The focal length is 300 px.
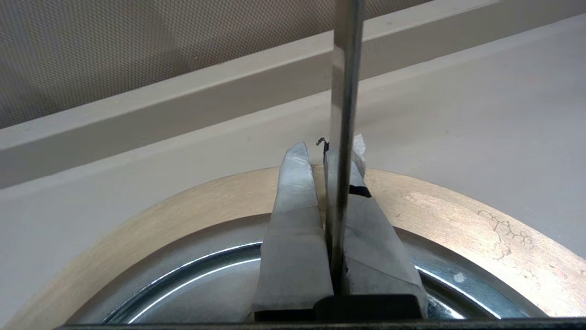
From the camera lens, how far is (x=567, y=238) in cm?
11.2

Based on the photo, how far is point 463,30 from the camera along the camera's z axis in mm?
157

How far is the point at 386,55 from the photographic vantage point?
159mm
